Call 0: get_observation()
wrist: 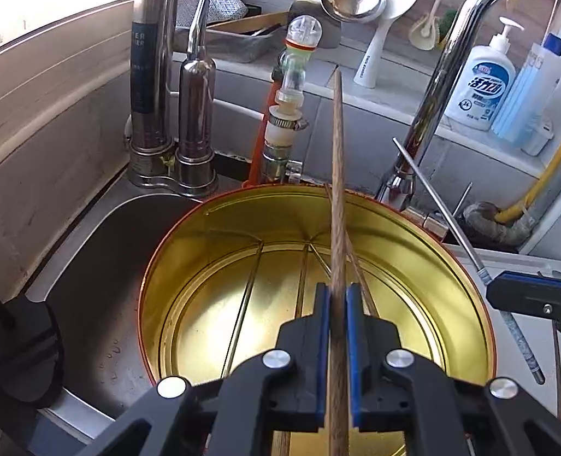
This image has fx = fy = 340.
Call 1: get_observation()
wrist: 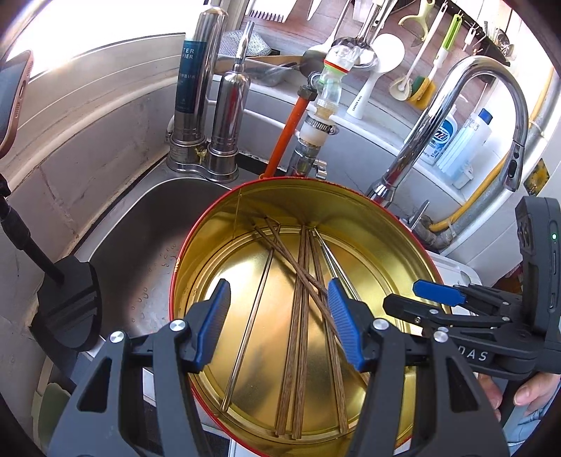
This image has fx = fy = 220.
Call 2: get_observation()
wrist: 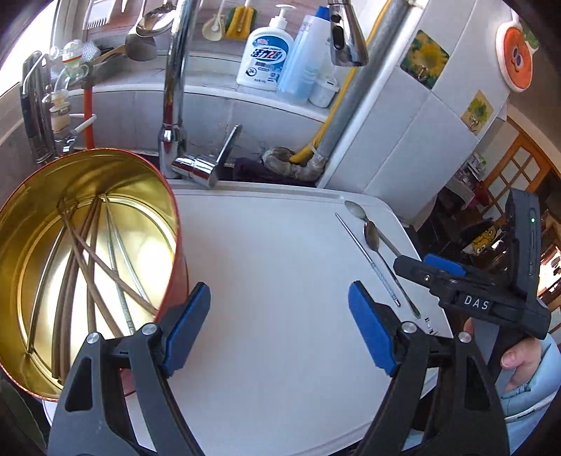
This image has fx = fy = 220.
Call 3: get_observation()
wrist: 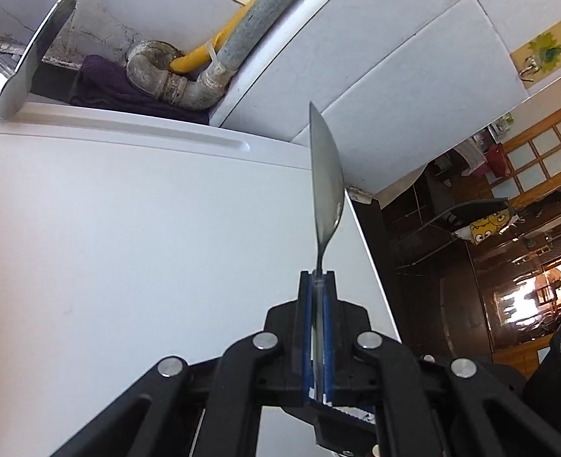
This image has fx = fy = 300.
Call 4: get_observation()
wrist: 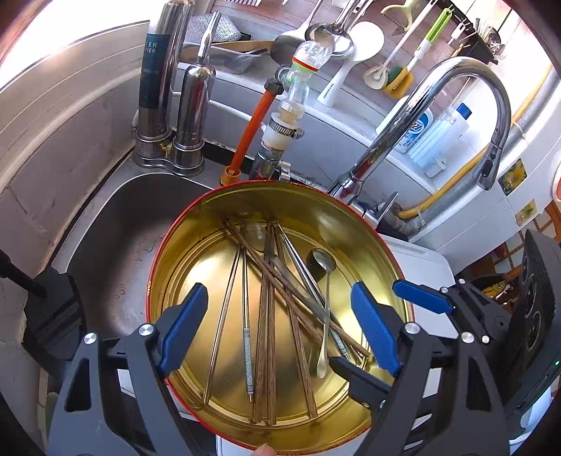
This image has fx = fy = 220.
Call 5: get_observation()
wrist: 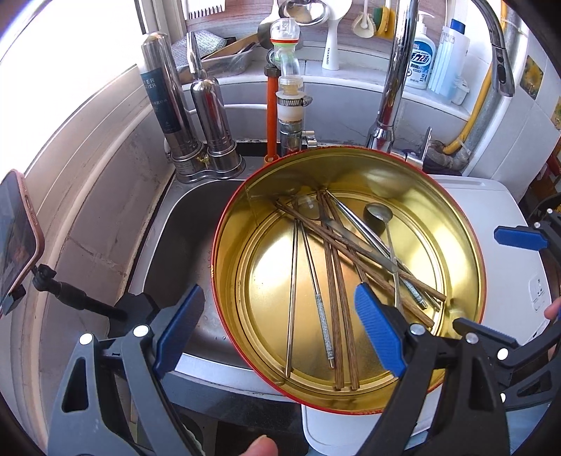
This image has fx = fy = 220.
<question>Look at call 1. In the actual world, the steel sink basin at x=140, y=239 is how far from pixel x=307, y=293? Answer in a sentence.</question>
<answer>I get 260 millimetres.</answer>
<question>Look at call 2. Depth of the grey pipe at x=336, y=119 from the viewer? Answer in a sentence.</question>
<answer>It's about 322 millimetres away.</answer>
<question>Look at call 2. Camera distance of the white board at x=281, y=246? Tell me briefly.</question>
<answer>Depth: 278 millimetres.</answer>
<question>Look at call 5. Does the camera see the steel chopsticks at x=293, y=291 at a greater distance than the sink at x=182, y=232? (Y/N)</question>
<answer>N.</answer>
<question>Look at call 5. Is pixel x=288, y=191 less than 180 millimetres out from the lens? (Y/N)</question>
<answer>N.</answer>
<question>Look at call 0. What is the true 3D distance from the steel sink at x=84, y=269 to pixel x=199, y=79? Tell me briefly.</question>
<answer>About 264 millimetres.</answer>
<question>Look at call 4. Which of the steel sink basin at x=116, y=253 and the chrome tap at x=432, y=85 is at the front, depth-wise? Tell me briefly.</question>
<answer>The chrome tap.</answer>
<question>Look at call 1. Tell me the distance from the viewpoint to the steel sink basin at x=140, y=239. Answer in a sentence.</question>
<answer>The depth is 287 millimetres.</answer>
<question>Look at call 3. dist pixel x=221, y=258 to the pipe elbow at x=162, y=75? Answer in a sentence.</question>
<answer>I get 201 millimetres.</answer>
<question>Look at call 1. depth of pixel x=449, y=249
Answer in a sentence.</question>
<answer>It's roughly 404 millimetres from the lens.</answer>
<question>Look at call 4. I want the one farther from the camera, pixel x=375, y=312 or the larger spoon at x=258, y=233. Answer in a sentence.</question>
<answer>That's the larger spoon at x=258, y=233.</answer>
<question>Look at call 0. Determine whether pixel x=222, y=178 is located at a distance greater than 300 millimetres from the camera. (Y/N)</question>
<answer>Y.</answer>
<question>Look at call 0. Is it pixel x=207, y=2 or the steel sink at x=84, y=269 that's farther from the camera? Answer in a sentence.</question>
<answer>It's the steel sink at x=84, y=269.</answer>
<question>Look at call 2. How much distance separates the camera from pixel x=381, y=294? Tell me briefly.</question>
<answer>Roughly 271 millimetres.</answer>
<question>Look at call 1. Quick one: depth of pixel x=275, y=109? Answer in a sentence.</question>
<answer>I'd say 368 millimetres.</answer>
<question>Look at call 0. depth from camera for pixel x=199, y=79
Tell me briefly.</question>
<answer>Somewhere near 361 millimetres.</answer>
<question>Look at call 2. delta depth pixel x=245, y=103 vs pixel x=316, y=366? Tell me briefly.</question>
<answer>Just about 143 millimetres.</answer>
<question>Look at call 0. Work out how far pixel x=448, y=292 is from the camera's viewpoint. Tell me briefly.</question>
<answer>Approximately 285 millimetres.</answer>
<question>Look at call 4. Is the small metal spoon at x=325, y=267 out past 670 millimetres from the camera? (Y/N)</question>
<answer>N.</answer>
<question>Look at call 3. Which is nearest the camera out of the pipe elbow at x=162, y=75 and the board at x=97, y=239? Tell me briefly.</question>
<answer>The board, by the look of it.</answer>
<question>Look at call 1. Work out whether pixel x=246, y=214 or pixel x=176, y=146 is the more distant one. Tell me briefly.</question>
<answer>Probably pixel x=176, y=146.</answer>
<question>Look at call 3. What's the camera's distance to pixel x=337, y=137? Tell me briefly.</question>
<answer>Estimated at 350 millimetres.</answer>
